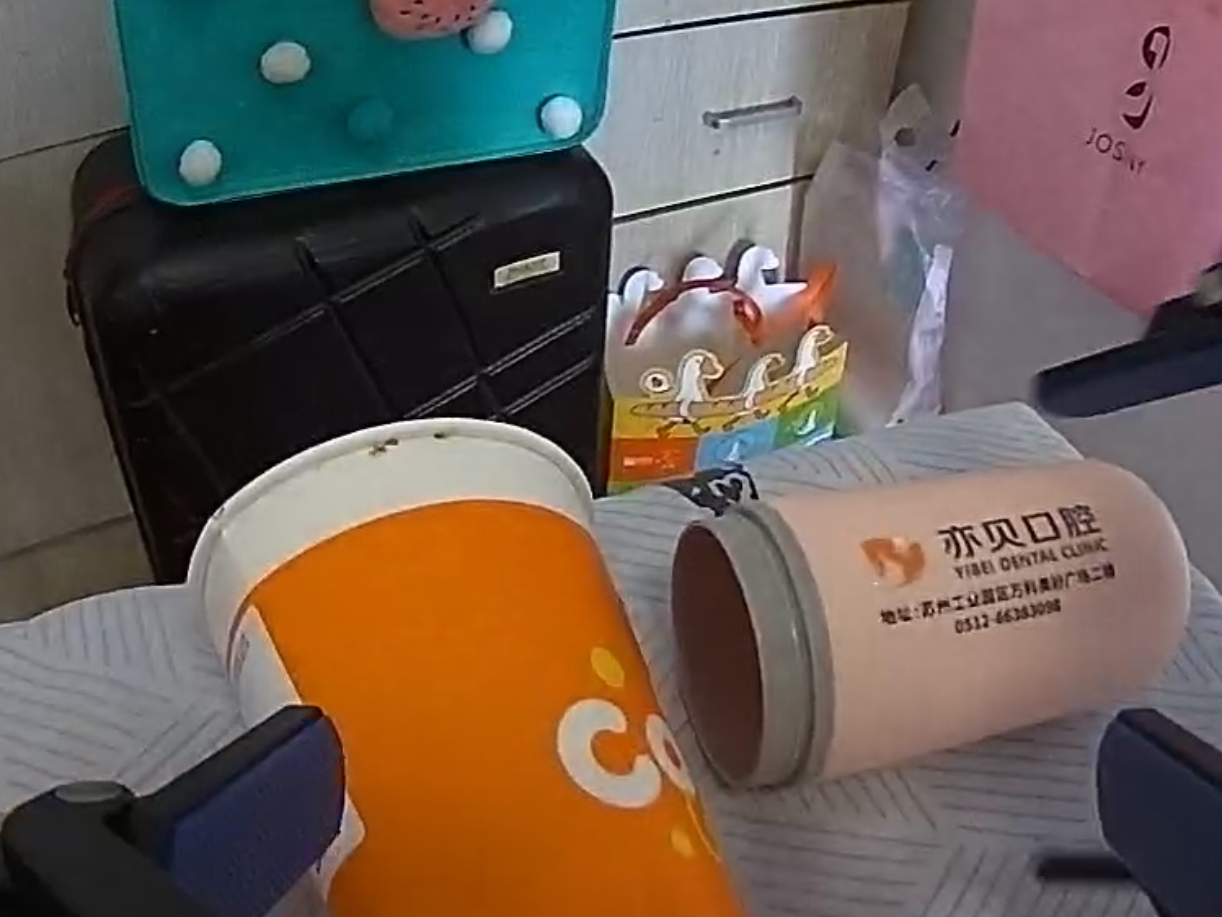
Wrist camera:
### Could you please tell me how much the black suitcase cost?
Can't tell from the photo.

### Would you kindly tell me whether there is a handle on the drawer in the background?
Yes, the drawer in the background has a handle.

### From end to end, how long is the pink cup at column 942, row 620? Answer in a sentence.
The physical length of the pink cup at column 942, row 620 comes to roughly 12.4 centimetres.

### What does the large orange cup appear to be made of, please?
Paper or thin card.

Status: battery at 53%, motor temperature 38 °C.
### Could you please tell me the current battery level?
The battery is at 53%.

